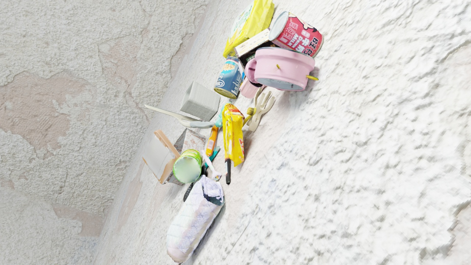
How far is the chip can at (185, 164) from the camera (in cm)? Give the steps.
Edges: (188, 149), (188, 183)
True span across the view: about 9.5 cm
Span in the image = 183 - 149 = 34 px
Focal length: about 340 px
Depth = focal length * true span / span in the image = 340 * 9.5 / 34 = 95.0 cm
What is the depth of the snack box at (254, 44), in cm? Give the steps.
Edges: (235, 52), (269, 30)
True span across the view: about 10.5 cm
Span in the image = sqrt((269 - 235)^2 + (52 - 30)^2) = 40 px
Depth = focal length * true span / span in the image = 340 * 10.5 / 40 = 89.2 cm
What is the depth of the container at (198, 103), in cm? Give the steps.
Edges: (184, 94), (218, 109)
True span across the view: about 12.9 cm
Span in the image = sqrt((218 - 184)^2 + (109 - 94)^2) = 37 px
Depth = focal length * true span / span in the image = 340 * 12.9 / 37 = 118.5 cm
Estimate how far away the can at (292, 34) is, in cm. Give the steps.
Edges: (274, 23), (319, 50)
True span across the view: about 10.8 cm
Span in the image = sqrt((319 - 274)^2 + (50 - 23)^2) = 52 px
Depth = focal length * true span / span in the image = 340 * 10.8 / 52 = 70.6 cm
